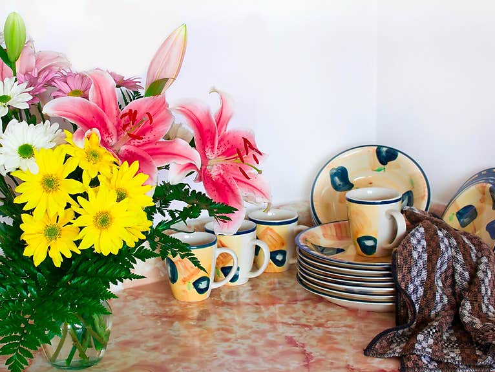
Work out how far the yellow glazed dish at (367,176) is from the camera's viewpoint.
~68.5 in

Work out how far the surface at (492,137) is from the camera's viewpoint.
~62.8 in

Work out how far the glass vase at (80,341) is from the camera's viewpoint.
~51.6 in

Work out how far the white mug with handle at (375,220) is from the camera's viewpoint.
~59.4 in

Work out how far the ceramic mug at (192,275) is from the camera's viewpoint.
~59.2 in

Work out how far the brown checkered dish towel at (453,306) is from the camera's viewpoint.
~55.5 in

